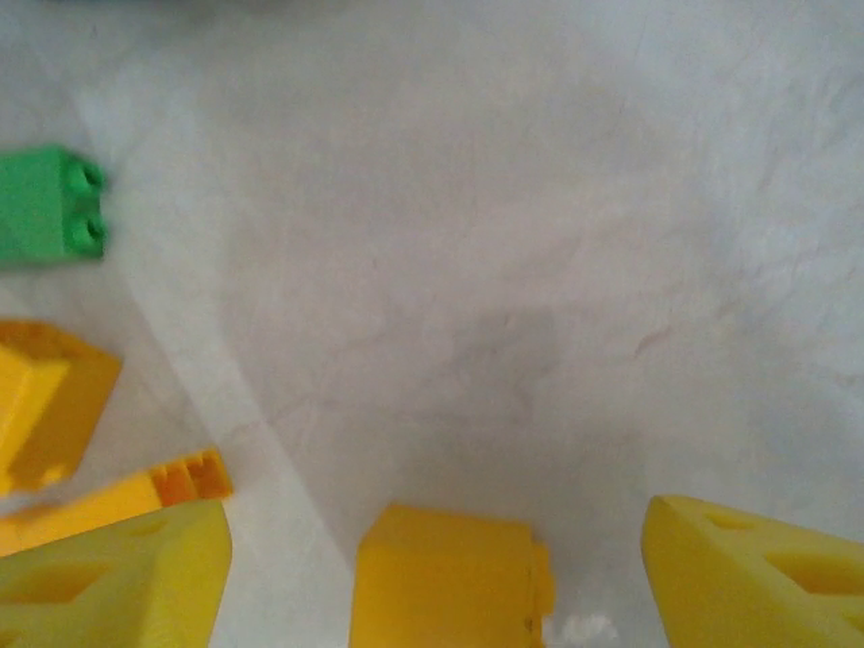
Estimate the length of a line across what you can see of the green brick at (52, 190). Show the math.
Physical size ≈ 3.3 cm
Edge pixels: (52, 146), (52, 262)
Apparent size = 262 - 146 = 116 px
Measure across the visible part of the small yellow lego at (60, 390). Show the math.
Physical size ≈ 4.3 cm
Edge pixels: (60, 331), (60, 479)
Apparent size = 479 - 331 = 148 px
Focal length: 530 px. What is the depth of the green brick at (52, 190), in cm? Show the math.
Distance = focal length · physical size / apparent size = 530 · 3.3 / 116 = 15.1 cm
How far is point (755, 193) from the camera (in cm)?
13.6
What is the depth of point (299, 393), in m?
0.151
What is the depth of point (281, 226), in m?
0.154
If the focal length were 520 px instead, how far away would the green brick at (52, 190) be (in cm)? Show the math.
Distance = focal length · physical size / apparent size = 520 · 3.3 / 116 = 14.8 cm
